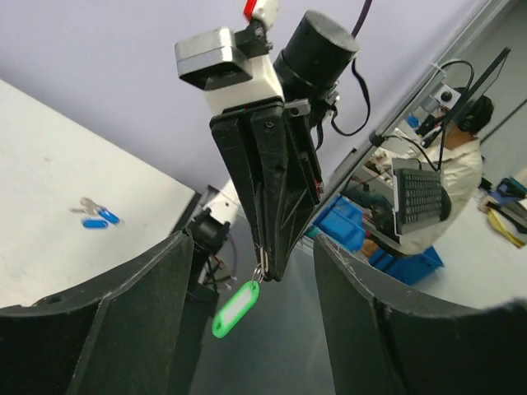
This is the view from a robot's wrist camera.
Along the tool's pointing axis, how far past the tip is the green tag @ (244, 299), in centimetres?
0.9
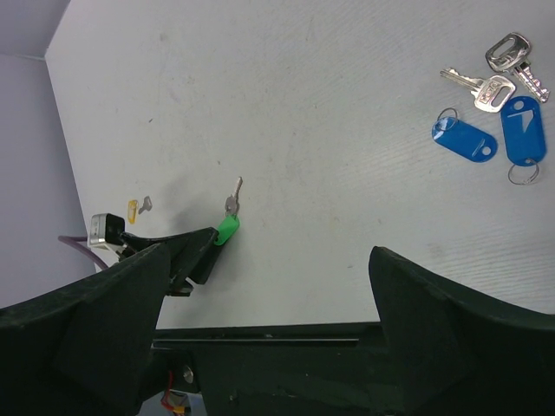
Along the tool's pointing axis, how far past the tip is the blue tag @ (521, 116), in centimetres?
11.4
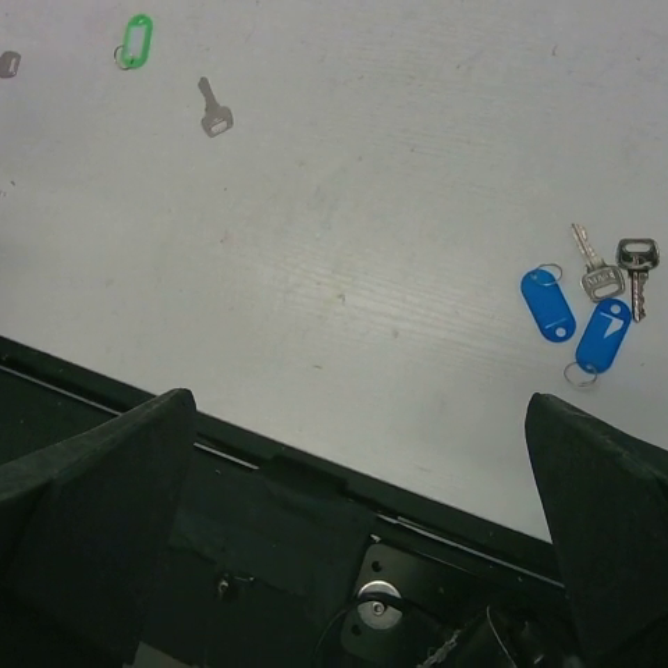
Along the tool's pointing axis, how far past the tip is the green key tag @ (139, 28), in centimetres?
39.5
